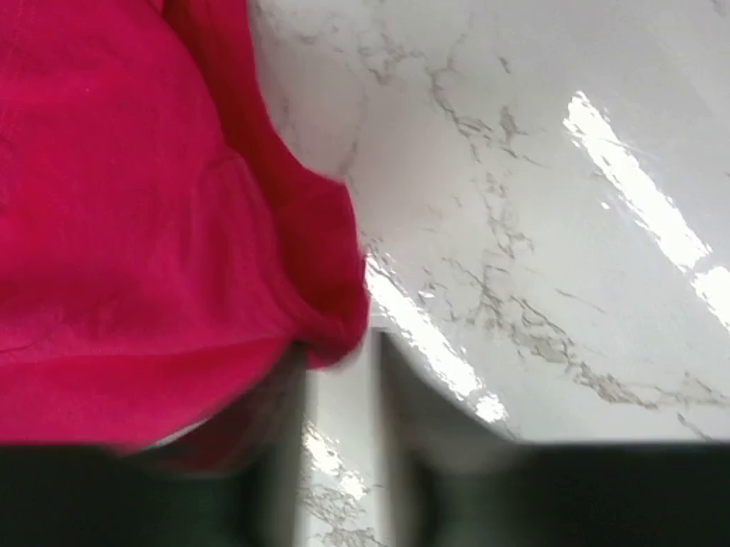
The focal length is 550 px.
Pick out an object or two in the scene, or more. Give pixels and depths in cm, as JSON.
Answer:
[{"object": "fabric", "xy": [69, 181], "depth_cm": 26.2}]

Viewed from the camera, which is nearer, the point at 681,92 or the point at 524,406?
the point at 681,92

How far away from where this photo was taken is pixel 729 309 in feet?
0.705

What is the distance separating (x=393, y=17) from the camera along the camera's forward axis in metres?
0.210

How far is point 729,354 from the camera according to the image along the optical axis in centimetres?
22.1

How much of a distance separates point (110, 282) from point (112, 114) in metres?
0.081

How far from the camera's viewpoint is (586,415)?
24.5cm

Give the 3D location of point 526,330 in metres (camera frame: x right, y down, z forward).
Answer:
(0.069, 0.024, 0.239)

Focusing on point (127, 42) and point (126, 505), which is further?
point (127, 42)

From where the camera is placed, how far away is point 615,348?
23.2 cm

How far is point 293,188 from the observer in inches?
9.08

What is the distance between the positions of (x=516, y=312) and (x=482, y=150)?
2.77 inches

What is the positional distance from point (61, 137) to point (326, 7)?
0.141m

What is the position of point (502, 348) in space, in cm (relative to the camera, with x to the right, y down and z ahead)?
(6.0, 3.3, 24.5)

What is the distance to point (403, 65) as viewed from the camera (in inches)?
8.47

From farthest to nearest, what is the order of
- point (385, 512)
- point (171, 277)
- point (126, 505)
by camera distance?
1. point (385, 512)
2. point (171, 277)
3. point (126, 505)

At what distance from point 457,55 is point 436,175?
0.047 metres

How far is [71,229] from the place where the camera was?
0.885 ft
